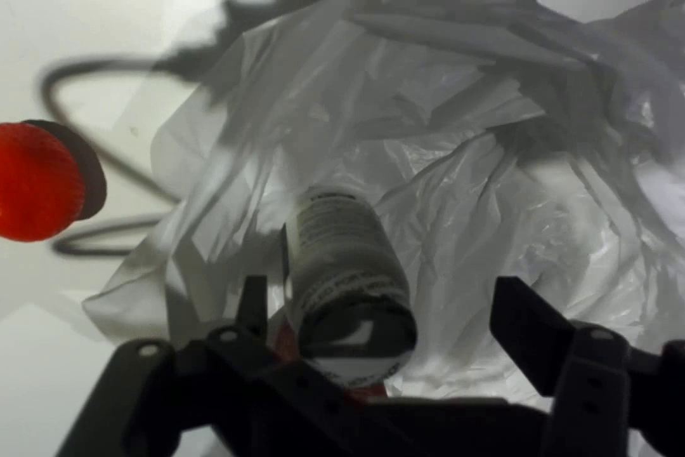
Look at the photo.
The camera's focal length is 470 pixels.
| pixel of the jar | (347, 259) |
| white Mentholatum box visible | False |
